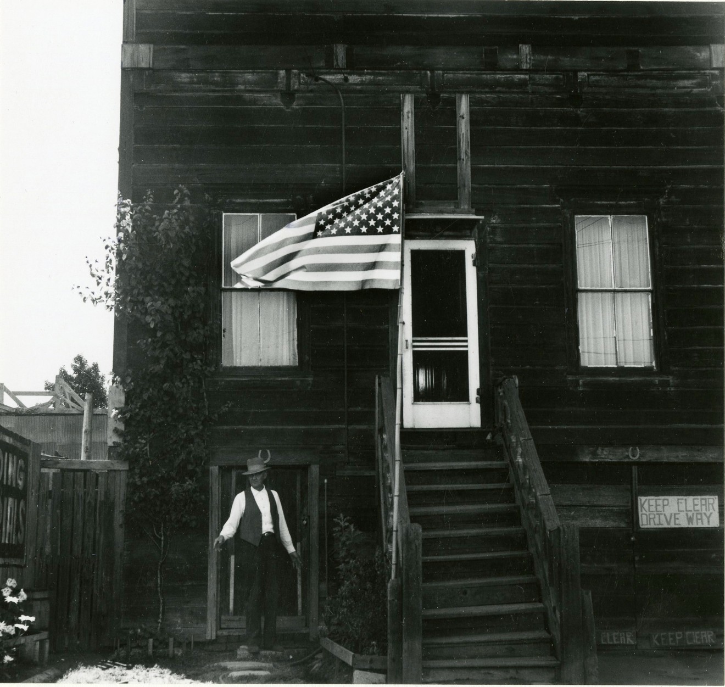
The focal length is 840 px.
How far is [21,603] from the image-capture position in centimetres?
825

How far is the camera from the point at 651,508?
31.8ft

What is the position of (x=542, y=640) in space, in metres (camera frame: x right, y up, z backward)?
(1.57, -2.59, -7.33)

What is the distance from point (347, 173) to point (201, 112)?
1.88 meters

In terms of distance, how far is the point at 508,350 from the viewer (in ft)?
32.2

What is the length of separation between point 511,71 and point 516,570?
19.4ft

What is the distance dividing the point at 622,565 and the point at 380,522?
291 cm

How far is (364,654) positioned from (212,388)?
3475 mm

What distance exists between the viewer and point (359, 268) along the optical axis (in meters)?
8.46

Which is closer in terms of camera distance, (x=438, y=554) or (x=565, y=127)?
(x=438, y=554)

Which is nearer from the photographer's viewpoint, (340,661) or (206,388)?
(340,661)

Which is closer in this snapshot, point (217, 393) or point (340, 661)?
point (340, 661)

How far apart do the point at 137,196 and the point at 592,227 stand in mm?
5407

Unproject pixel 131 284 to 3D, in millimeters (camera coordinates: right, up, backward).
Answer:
(-2581, 657, -9414)

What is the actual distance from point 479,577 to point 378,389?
88.2 inches

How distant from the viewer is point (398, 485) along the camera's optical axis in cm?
744

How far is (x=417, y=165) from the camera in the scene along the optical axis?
32.8 feet

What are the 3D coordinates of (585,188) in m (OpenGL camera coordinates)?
(2.67, 1.86, -10.09)

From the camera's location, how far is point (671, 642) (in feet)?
30.7

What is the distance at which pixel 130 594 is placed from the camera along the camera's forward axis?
915 cm

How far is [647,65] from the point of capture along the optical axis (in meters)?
10.3
